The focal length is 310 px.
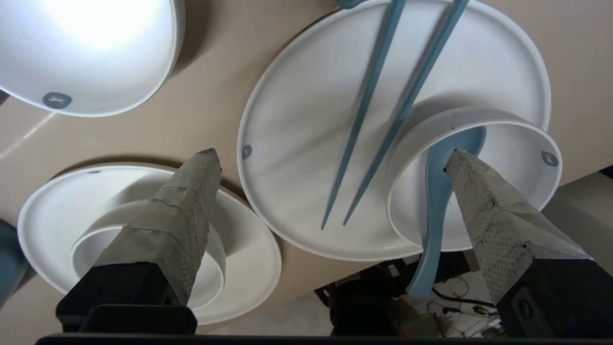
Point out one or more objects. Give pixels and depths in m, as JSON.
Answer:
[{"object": "white plate", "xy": [297, 144], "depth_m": 0.249}, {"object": "white bowl", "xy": [517, 158], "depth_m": 0.221}, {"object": "blue spoon", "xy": [438, 201], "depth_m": 0.235}]

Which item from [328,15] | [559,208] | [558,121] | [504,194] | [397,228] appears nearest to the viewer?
[504,194]

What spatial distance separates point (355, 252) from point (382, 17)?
218 mm

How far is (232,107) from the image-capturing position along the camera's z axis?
0.765 feet

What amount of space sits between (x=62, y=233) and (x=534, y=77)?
1.367 ft

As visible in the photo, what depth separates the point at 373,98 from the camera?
0.230 m

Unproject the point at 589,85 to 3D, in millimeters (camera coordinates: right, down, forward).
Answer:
(221, -71, 243)

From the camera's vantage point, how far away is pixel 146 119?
0.771ft

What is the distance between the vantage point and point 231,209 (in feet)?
0.930

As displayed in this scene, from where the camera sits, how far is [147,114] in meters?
0.233

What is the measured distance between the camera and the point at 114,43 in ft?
0.591

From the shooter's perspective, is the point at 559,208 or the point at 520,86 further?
the point at 559,208

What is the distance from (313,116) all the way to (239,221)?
0.126 metres

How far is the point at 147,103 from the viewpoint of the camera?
228 millimetres

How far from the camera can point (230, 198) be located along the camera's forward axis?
26.9cm

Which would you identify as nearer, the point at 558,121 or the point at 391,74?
the point at 391,74

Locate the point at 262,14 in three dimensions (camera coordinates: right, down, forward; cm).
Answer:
(-2.8, -10.2, 19.7)

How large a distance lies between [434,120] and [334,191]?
0.111m
